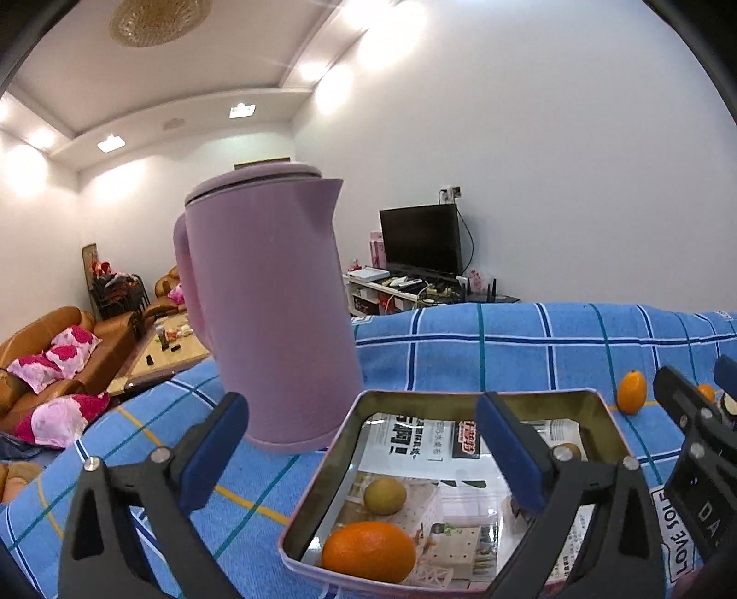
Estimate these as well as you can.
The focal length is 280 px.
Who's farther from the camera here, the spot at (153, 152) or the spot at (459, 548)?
spot at (153, 152)

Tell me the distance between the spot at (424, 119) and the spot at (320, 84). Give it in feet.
6.6

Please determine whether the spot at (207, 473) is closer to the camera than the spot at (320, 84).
yes

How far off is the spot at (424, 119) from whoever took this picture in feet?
5.2

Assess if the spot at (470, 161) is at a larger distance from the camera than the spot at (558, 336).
yes

